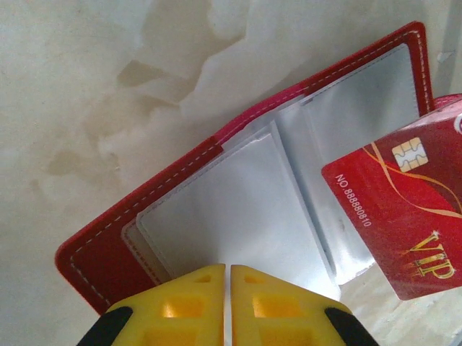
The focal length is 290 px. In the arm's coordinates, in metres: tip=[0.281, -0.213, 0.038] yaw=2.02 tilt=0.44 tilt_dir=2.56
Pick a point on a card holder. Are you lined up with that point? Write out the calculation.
Card holder: at (238, 194)
Spot straight below the gripper: (205, 245)
Error right in the picture ~ 0.006 m
Error up in the picture ~ 0.027 m
Picture right, in the arm's axes = (cos(yaw), sin(yaw)) = (cos(2.02), sin(2.02)) = (-0.434, 0.901)
Picture up, in the arm's axes = (-sin(yaw), cos(yaw)) = (-0.901, -0.434)
Move = error right * picture right + error up * picture up = 0.006 * (-0.434, 0.901) + 0.027 * (-0.901, -0.434) = (-0.027, -0.006) m
Goal = tip + move = (0.281, -0.213) + (-0.027, -0.006) = (0.254, -0.219) m
Distance to move = sqrt((-0.027)**2 + (-0.006)**2) = 0.028 m
Lined up (within 0.02 m)? 0.028 >= 0.02, so no
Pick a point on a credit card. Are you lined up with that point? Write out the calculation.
Credit card: at (404, 223)
Spot straight below the gripper: (205, 245)
Error right in the picture ~ 0.067 m
Error up in the picture ~ 0.013 m
Picture right, in the arm's axes = (cos(yaw), sin(yaw)) = (cos(2.02), sin(2.02)) = (-0.434, 0.901)
Picture up, in the arm's axes = (-sin(yaw), cos(yaw)) = (-0.901, -0.434)
Move = error right * picture right + error up * picture up = 0.067 * (-0.434, 0.901) + 0.013 * (-0.901, -0.434) = (-0.041, 0.055) m
Goal = tip + move = (0.281, -0.213) + (-0.041, 0.055) = (0.240, -0.158) m
Distance to move = sqrt((-0.041)**2 + 0.055**2) = 0.069 m
Lined up (within 0.02 m)? 0.069 >= 0.02, so no
